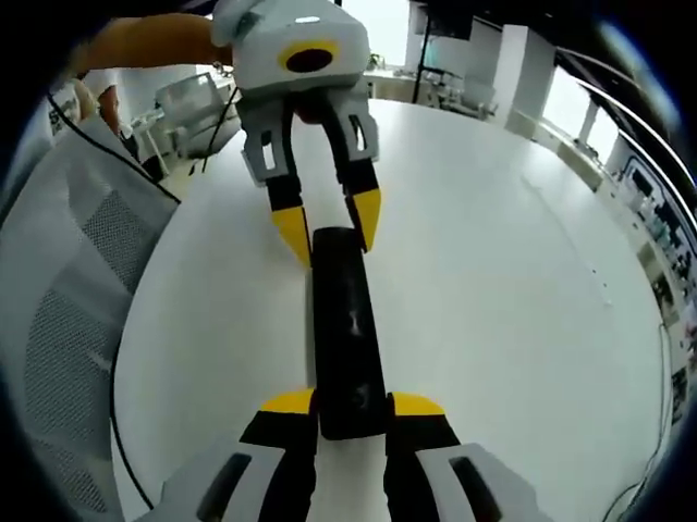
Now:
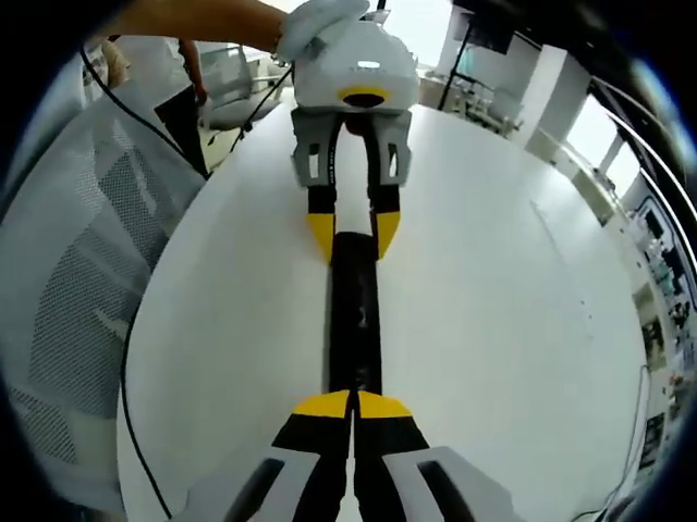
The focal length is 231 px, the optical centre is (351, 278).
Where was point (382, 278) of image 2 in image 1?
[372, 274]
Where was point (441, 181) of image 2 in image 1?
[422, 169]
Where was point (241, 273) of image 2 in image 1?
[216, 295]
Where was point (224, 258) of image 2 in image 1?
[199, 281]
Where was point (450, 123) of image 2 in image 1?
[424, 113]
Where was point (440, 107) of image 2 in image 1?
[413, 102]
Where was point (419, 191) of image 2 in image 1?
[401, 182]
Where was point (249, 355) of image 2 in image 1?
[231, 383]
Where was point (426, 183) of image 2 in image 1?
[406, 173]
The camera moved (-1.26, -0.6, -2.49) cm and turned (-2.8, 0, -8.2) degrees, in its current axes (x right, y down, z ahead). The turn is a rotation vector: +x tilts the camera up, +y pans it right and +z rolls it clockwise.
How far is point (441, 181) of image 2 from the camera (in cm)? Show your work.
Same point in image 1: (422, 169)
Lens distortion: too large to triangulate
Depth by eye ≈ 30.8 cm
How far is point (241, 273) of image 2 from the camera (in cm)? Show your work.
Same point in image 1: (216, 295)
Lens distortion: too large to triangulate
Depth by eye ≈ 19.2 cm
